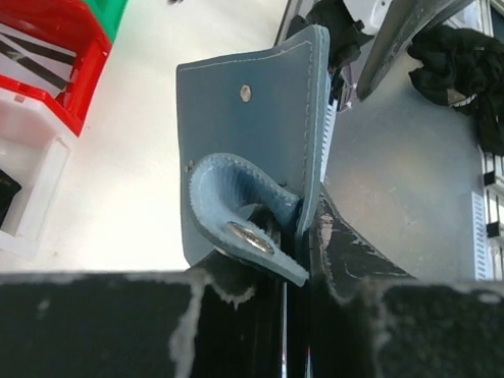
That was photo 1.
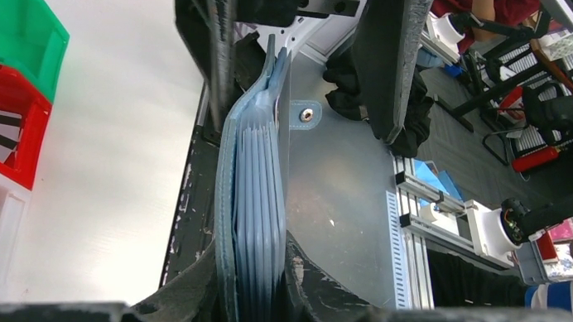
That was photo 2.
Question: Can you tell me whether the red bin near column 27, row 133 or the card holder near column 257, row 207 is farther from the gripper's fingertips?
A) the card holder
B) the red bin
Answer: B

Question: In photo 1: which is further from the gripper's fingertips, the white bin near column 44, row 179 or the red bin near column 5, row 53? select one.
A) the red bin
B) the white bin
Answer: A

